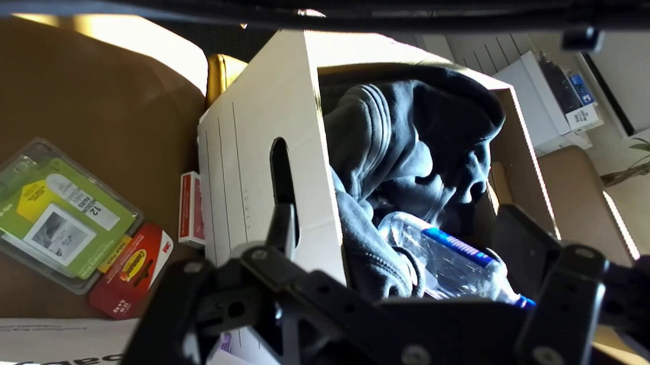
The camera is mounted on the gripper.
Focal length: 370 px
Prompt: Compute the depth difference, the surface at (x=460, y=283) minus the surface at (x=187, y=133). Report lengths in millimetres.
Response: -90 millimeters

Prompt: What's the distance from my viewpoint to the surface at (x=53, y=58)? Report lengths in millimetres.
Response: 403 millimeters

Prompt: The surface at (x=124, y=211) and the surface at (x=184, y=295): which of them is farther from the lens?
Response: the surface at (x=124, y=211)

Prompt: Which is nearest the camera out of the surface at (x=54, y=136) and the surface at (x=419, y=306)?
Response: the surface at (x=419, y=306)

